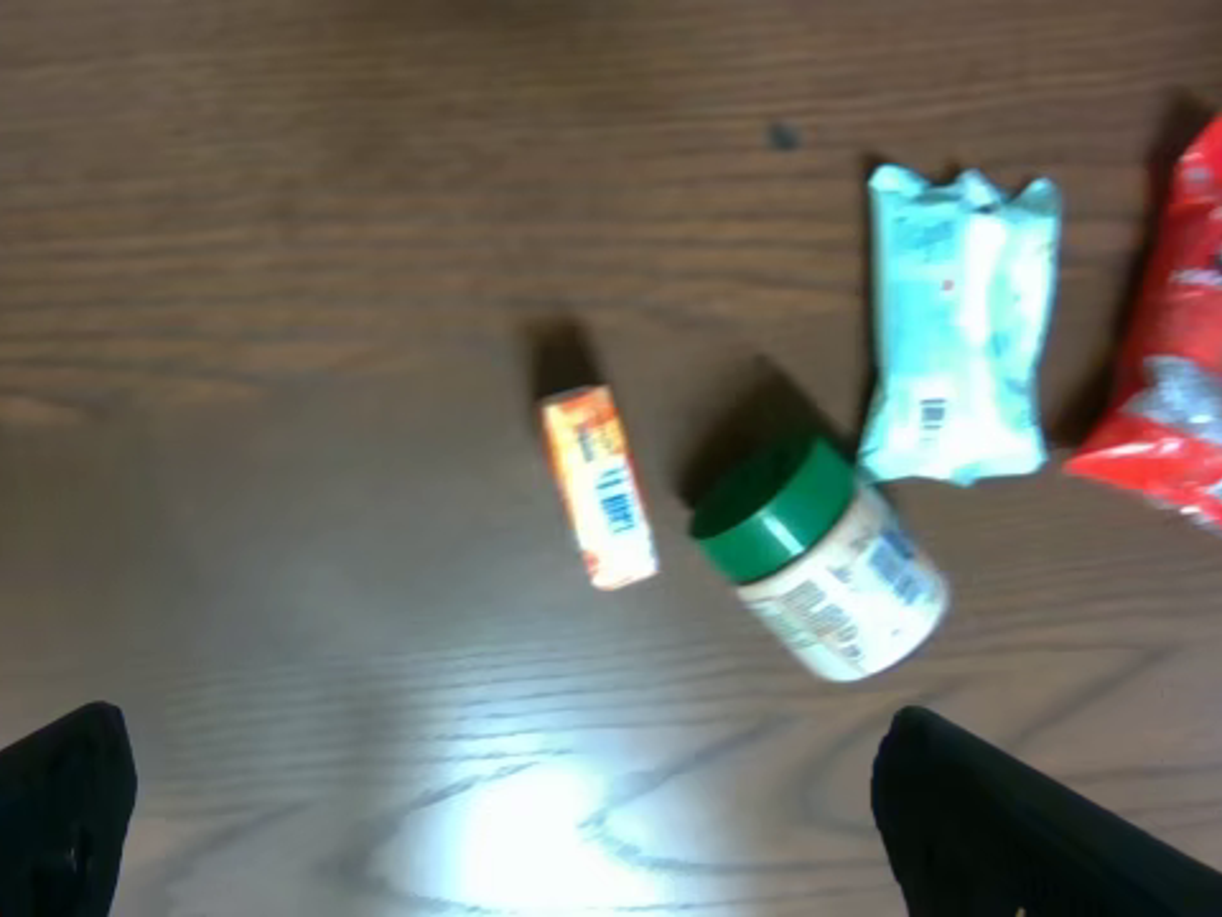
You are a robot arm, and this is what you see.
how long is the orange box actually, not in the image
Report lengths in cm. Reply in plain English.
around 7.6 cm
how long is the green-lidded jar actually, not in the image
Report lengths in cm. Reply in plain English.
around 9.4 cm
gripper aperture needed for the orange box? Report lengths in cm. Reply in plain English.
Around 2.7 cm across.
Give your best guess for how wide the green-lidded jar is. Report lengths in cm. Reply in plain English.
That'd be about 6.3 cm.
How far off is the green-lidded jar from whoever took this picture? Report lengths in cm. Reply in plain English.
Close to 30.2 cm.
